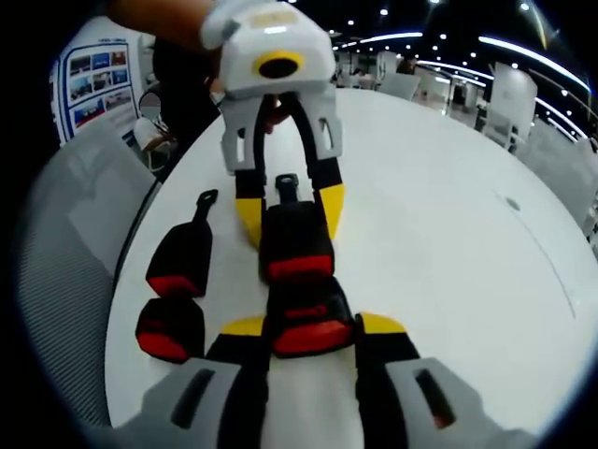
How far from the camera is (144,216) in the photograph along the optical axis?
222 mm

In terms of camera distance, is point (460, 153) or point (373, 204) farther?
point (460, 153)

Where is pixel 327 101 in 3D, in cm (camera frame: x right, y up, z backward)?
(1.6, 9.8, -12.8)

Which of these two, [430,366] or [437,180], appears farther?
[437,180]

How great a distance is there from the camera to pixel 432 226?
18.1 cm

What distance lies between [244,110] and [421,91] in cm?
641.3

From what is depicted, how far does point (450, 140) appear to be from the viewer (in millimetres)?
409

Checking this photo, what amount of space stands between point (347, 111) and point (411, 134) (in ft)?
0.827

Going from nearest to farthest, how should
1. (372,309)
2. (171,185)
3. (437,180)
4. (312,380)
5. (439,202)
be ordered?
(312,380), (372,309), (439,202), (437,180), (171,185)

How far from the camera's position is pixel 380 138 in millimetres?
366

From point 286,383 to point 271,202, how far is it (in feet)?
0.587

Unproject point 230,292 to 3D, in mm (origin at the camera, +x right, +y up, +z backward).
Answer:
(-60, -49, -141)

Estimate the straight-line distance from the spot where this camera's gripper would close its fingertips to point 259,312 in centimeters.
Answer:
3.8

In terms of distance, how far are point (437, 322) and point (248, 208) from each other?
0.562ft

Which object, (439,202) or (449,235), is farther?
(439,202)

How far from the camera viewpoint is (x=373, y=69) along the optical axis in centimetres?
402.3

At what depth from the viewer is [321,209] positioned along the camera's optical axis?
0.157 metres

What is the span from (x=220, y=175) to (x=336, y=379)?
294 millimetres

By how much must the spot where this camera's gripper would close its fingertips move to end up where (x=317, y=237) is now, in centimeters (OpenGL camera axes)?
(0.4, 5.6, -1.3)

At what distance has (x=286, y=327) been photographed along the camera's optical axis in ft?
0.319

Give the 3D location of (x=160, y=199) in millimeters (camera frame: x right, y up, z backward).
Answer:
(-232, 47, -248)

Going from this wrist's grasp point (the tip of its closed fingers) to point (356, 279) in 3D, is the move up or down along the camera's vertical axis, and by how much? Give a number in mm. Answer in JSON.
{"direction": "up", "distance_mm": 23}

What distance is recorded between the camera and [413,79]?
952 millimetres

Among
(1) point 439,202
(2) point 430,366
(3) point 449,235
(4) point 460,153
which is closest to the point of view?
(2) point 430,366

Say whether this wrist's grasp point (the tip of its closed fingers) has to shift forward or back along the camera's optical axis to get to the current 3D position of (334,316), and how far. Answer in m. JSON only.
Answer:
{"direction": "back", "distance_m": 0.024}

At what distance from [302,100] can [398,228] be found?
0.480ft

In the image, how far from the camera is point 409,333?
4.35 inches
